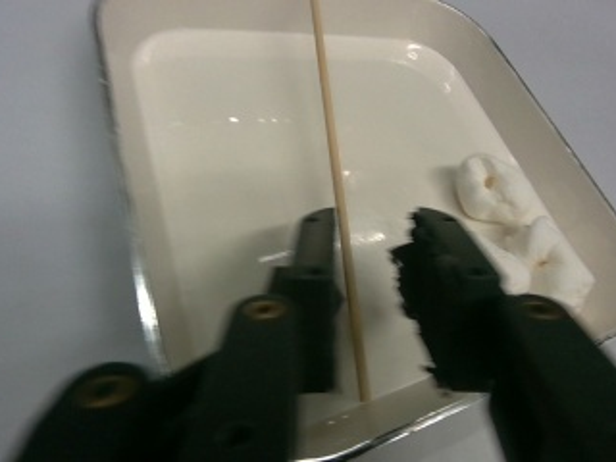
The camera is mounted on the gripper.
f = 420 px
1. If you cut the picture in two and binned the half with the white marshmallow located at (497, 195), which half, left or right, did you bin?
right
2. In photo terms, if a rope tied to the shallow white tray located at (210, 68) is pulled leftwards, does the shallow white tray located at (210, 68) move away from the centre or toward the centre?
away from the centre
